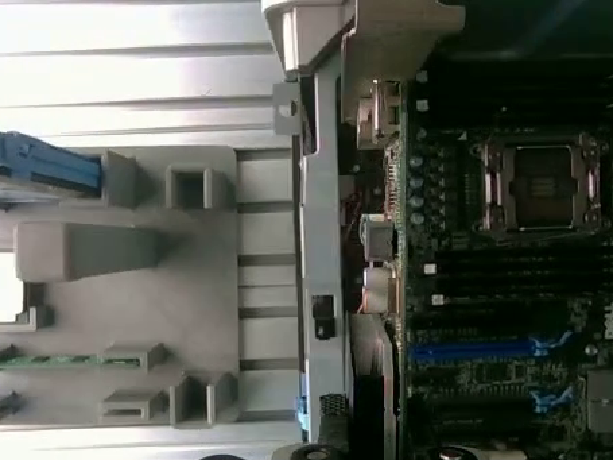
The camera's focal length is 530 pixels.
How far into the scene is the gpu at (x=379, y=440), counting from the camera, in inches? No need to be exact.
5 in
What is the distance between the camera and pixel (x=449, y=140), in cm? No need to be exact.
38 cm
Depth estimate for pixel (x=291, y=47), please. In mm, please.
248 mm
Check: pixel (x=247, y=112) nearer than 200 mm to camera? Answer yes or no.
No
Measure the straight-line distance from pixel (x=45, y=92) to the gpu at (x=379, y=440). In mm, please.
395 mm
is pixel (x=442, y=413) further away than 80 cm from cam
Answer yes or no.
No
